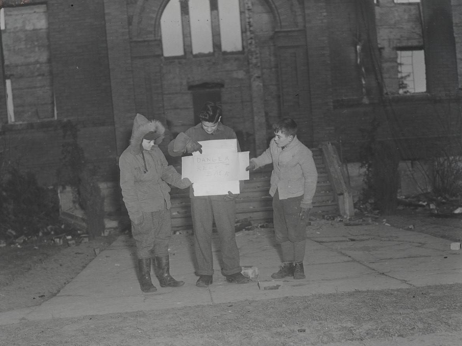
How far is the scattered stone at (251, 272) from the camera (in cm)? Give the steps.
Endpoints: (241, 272), (258, 272)
Actual size ≈ 20.1 cm
Size in pixels = 258 - 241 = 17 px
Focal length ≈ 490 px
Distance = focal length × actual size / size in pixels = 490 × 20.1 / 17 = 579.4 cm
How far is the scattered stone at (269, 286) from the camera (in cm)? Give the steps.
Endpoints: (258, 285), (281, 285)
Actual size ≈ 24.4 cm
Size in pixels = 281 - 258 = 23 px
Distance = focal length × actual size / size in pixels = 490 × 24.4 / 23 = 519.8 cm
